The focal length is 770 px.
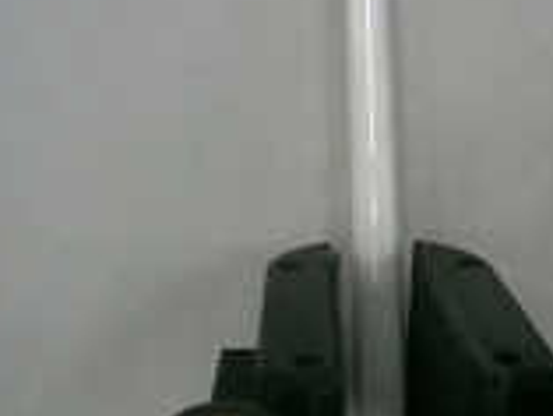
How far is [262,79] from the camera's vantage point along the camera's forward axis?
0.112 meters

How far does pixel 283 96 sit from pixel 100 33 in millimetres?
28

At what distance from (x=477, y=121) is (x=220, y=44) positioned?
1.53 inches

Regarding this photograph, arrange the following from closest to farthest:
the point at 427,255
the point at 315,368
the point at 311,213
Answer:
the point at 315,368 → the point at 427,255 → the point at 311,213

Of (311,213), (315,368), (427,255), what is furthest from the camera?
(311,213)

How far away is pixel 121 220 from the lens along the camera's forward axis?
0.365ft

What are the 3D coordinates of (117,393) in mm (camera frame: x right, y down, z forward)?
(-23, 27, 110)

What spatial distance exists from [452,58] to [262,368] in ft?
0.202

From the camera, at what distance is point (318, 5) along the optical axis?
0.369 feet

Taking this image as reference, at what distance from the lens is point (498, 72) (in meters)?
0.112

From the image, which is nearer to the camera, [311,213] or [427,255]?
[427,255]

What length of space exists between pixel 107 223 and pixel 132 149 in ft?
0.037

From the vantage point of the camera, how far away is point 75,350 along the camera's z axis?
4.34 inches

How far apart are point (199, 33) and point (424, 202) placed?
0.041 metres

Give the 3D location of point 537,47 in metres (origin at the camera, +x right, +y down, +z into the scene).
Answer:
(0.038, -0.023, 0.112)

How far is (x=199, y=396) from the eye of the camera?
11.0 centimetres

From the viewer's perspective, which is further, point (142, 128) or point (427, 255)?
point (142, 128)

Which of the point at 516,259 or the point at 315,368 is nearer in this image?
the point at 315,368

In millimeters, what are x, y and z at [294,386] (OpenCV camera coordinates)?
(2, 16, 68)

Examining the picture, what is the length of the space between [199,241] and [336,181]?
22 mm

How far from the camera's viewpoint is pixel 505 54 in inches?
4.40

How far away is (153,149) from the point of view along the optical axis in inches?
4.40

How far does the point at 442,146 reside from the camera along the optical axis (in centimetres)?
11.1
